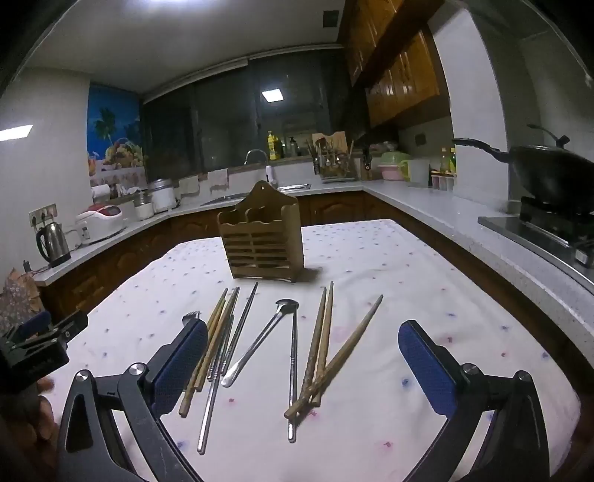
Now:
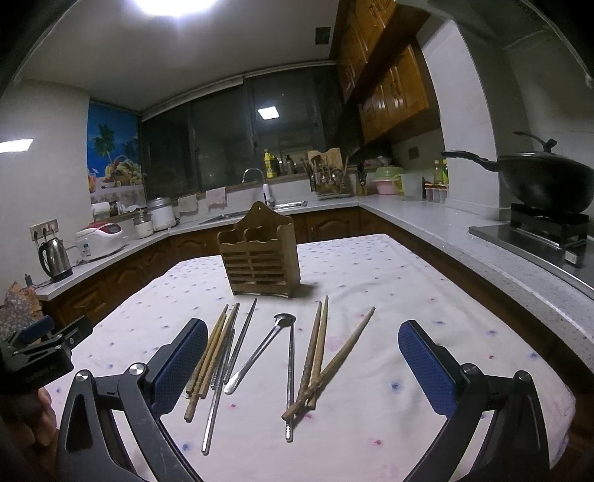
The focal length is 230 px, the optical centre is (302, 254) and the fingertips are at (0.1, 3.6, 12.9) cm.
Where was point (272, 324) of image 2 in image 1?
[273, 310]
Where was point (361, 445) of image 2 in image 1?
[369, 447]
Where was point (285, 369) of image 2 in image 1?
[287, 361]
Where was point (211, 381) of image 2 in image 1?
[208, 372]
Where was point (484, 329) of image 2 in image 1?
[497, 324]
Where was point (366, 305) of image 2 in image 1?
[374, 293]
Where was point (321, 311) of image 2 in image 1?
[326, 297]
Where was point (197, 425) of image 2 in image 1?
[193, 421]
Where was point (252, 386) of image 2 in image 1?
[252, 378]
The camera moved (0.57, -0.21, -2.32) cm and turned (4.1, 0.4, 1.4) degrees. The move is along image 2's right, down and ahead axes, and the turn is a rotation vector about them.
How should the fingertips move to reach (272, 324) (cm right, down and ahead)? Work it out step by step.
In image 1: (273, 310)
Lens distortion: small
Without the rotation = (273, 310) rotated by (-4.1, -0.4, -1.4) degrees = (272, 329)
Shift in y = 329 - 324 = 5 px, too small to triangulate
Estimated depth ≈ 35.0 cm
Right of the camera ≈ -4.8 cm
Down from the camera ≈ 11.1 cm
From the fingertips = (right, down, depth) - fingertips = (-4.8, 11.1, 35.0) - (0.1, 3.6, 12.9) = (-4.9, 7.5, 22.1) cm
If I closed now, would that point be between the fingertips? no
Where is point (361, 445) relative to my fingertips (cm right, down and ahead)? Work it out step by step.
In image 1: (369, 447)
Lens distortion: too large to triangulate
Estimated depth ≈ 13.8 cm
Right of the camera ≈ 5.0 cm
Down from the camera ≈ 16.2 cm
From the fingertips = (right, down, depth) - fingertips = (5.0, 16.2, 13.8) - (0.1, 3.6, 12.9) = (4.9, 12.6, 0.9) cm
If I closed now, would that point be between the fingertips? no
